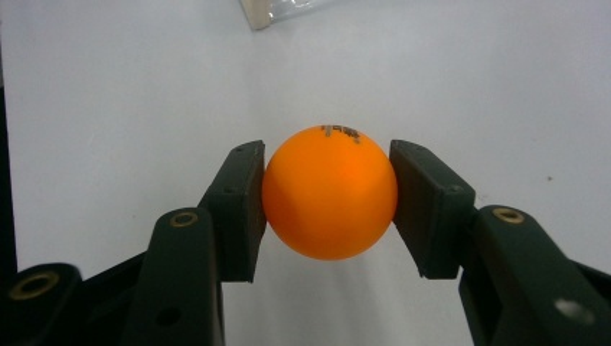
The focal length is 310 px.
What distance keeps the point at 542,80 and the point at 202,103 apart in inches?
7.37

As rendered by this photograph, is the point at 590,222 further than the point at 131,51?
No

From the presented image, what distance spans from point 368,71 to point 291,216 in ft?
0.38

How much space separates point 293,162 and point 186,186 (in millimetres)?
98

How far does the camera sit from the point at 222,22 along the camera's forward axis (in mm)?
190

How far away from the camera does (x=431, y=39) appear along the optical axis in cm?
17.6

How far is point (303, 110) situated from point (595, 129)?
0.15 m

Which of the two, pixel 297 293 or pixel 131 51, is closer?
pixel 297 293

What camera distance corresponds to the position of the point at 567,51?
169mm

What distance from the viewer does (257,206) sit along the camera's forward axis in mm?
91

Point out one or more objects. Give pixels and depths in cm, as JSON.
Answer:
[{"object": "orange ball", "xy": [329, 192], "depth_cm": 8.9}]

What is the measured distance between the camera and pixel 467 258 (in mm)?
76

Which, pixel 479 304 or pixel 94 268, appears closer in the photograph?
pixel 479 304

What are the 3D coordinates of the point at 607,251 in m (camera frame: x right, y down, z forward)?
(0.143, 0.037, 0.147)

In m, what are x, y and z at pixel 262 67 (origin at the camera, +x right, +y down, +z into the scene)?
(-0.024, -0.062, 0.181)

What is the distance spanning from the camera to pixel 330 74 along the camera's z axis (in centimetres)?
17.7

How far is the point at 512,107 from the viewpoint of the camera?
165 mm

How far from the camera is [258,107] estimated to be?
17.6 cm
